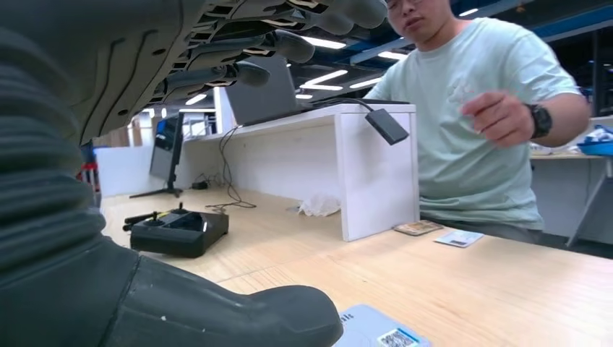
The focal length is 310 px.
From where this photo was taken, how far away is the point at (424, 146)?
About 83.9 cm.
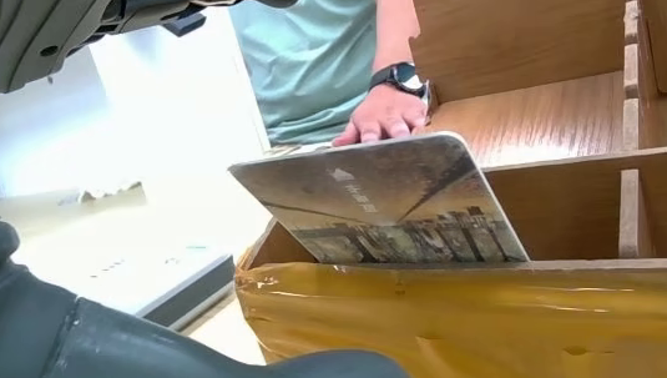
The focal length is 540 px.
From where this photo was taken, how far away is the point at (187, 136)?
About 61.3 cm.
